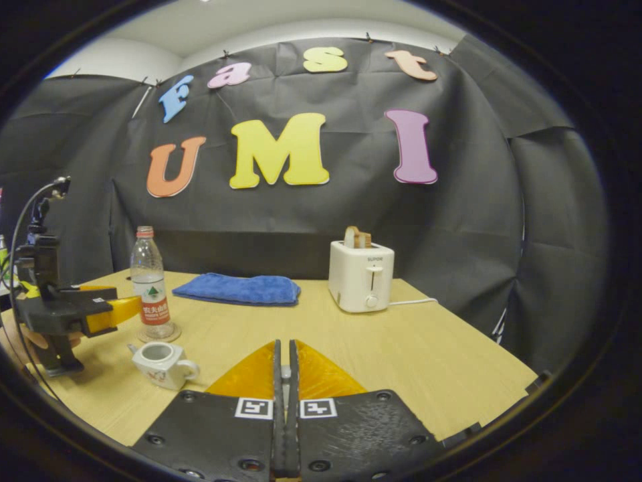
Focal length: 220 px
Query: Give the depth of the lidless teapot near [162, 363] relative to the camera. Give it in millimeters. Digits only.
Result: 146
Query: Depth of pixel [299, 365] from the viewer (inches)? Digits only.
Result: 4.0
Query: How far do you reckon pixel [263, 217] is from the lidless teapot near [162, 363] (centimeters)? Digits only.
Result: 58.5
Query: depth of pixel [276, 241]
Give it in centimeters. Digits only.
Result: 67.7
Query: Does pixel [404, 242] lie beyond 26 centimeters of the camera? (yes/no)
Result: Yes.
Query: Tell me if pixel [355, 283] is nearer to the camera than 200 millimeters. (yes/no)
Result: No.
